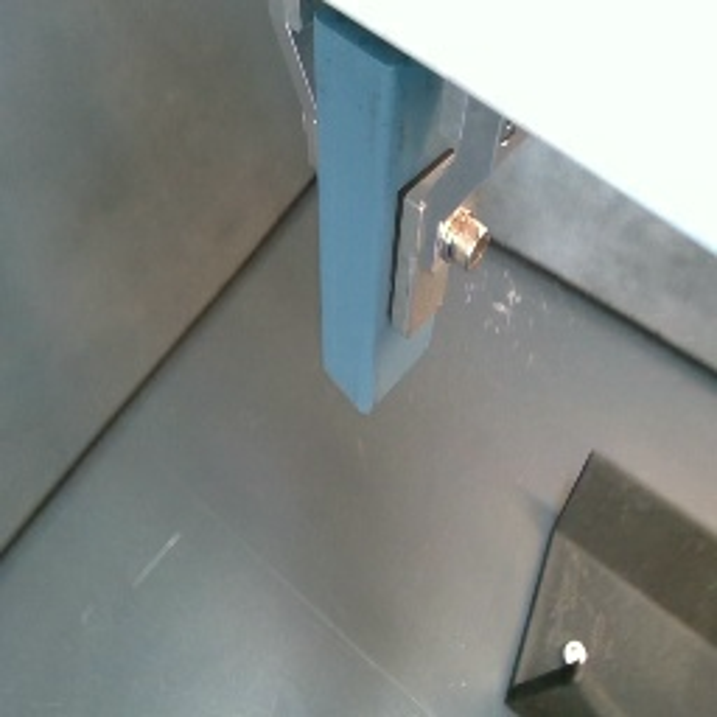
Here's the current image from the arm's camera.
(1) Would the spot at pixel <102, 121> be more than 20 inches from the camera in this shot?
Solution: nope
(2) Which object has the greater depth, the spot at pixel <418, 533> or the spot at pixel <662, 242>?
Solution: the spot at pixel <662, 242>
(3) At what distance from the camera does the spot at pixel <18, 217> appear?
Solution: approx. 9.3 inches
